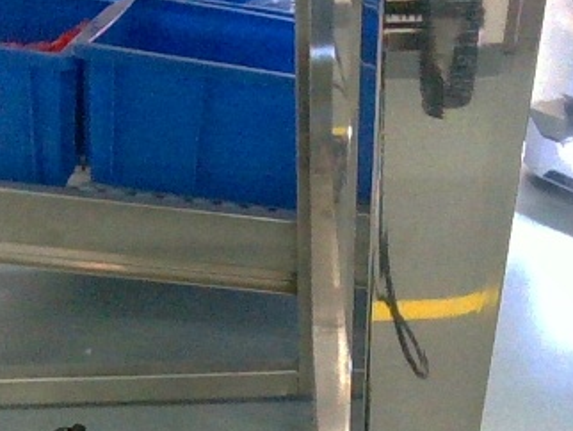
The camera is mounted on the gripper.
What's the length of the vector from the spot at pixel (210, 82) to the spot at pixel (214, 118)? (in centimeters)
4.3 cm
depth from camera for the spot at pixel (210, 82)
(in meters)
0.840 m
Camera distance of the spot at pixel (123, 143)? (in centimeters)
87.0 cm
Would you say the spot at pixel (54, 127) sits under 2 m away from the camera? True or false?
true
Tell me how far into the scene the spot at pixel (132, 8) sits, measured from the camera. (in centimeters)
104.2 cm
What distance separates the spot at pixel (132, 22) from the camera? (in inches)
41.0 in
